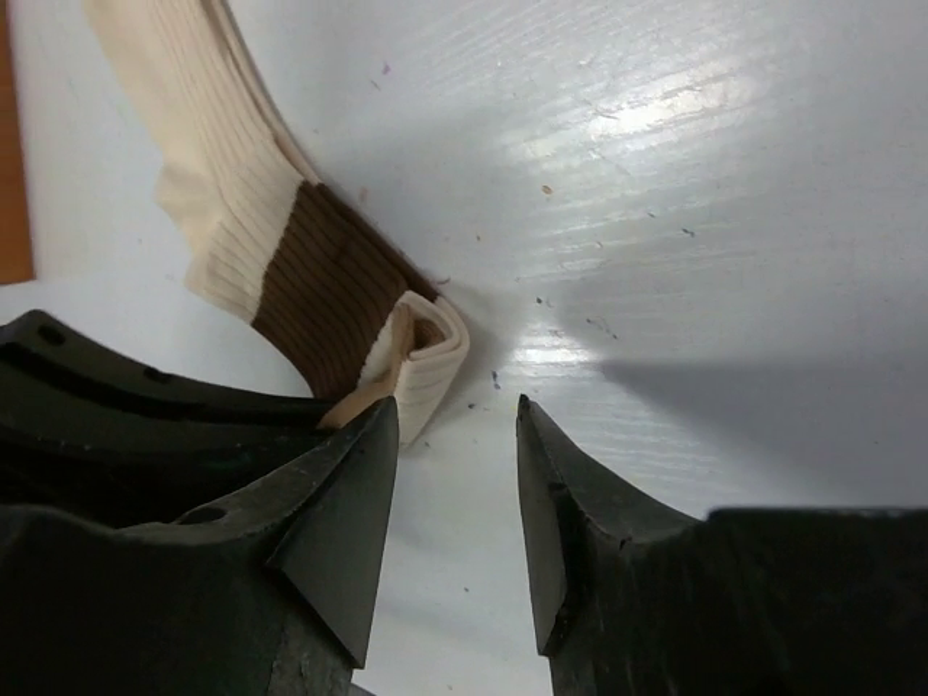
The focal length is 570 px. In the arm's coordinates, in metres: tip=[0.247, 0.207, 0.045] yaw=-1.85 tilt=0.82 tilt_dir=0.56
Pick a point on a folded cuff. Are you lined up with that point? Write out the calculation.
Folded cuff: at (428, 355)
Spot straight below the gripper: (534, 372)
Gap right in the image ≈ -0.024 m
Gap up in the image ≈ 0.007 m
Image right, in the arm's axes = (cos(yaw), sin(yaw)) = (cos(-1.85), sin(-1.85)) = (-0.276, -0.961)
Image up, in the arm's axes = (-sin(yaw), cos(yaw)) = (0.961, -0.276)
Move = gap right · image right + gap up · image up = -0.024 · (-0.276, -0.961) + 0.007 · (0.961, -0.276) = (0.013, 0.021) m
Goal = tip + move = (0.247, 0.207) + (0.013, 0.021) = (0.260, 0.228) m
Length of the move = √(0.013² + 0.021²) = 0.025 m
Lined up (within 0.02 m)? 0.025 ≥ 0.02, so no
